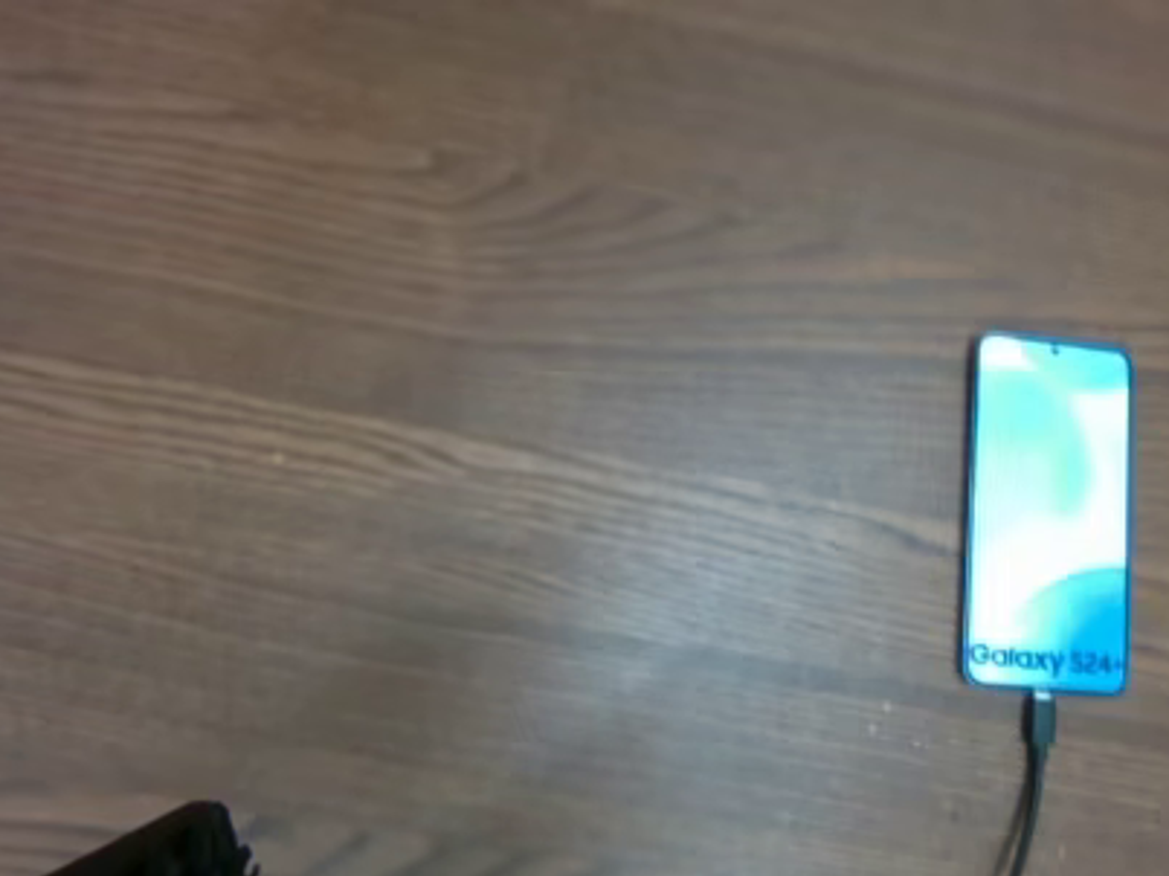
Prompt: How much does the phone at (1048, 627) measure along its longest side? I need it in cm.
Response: 15.5 centimetres

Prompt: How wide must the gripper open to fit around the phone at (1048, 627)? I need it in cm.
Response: 7.4 centimetres

